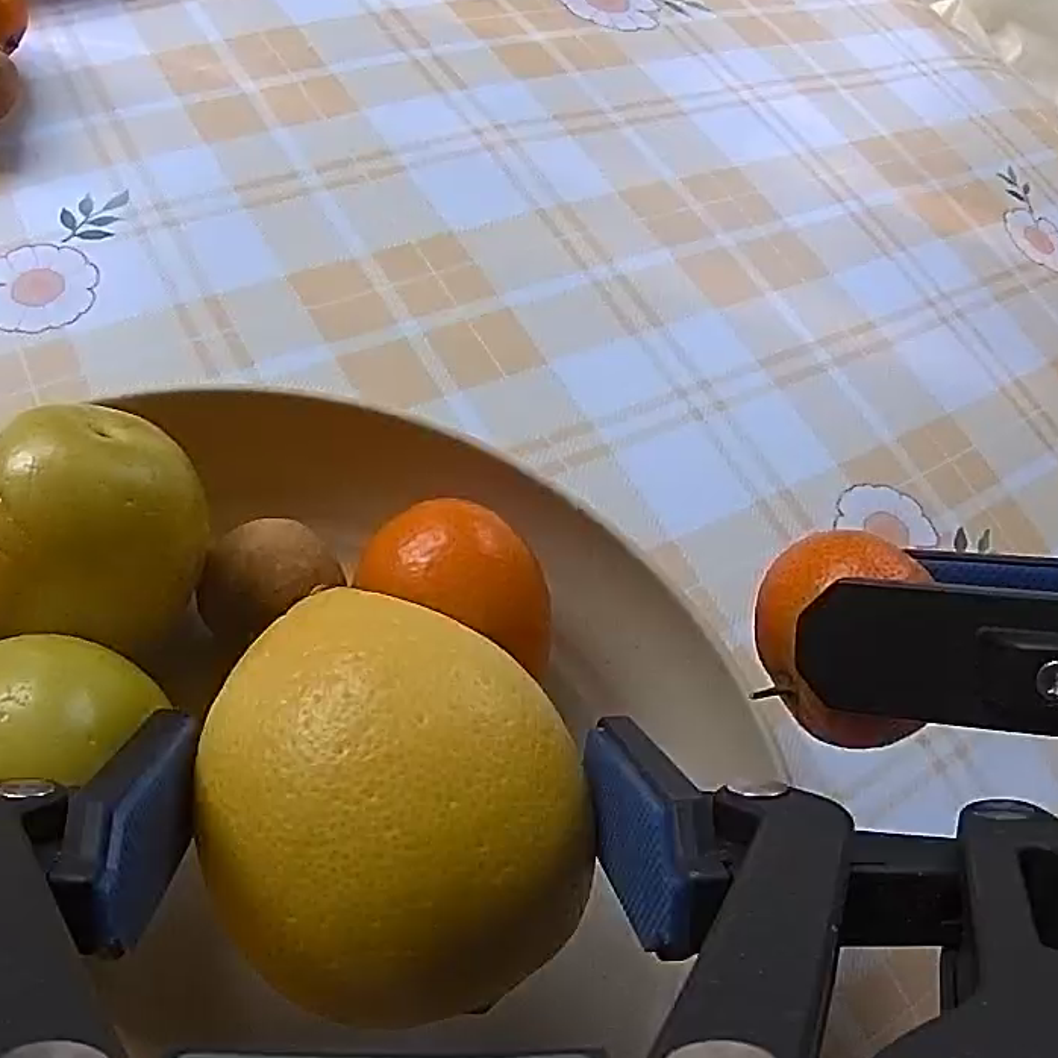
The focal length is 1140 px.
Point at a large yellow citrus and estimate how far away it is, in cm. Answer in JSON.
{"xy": [394, 802], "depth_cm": 12.6}
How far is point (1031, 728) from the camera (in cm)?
12.6
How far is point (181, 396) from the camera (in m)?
0.220
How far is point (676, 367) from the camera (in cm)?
28.3
